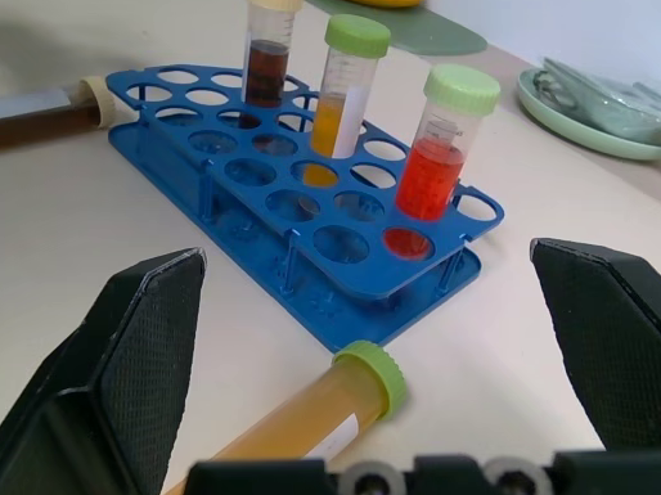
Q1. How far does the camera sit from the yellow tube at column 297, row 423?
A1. 7.6in

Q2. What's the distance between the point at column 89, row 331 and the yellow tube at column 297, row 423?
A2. 5.4in

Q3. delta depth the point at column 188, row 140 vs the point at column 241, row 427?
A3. 3.1in

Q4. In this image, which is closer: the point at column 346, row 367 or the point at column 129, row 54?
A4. the point at column 346, row 367

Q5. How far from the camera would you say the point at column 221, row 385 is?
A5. 8.7in

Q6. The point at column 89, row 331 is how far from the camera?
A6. 2.7in

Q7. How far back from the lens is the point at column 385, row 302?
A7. 10.8in

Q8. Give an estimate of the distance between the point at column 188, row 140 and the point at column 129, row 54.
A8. 8.8in

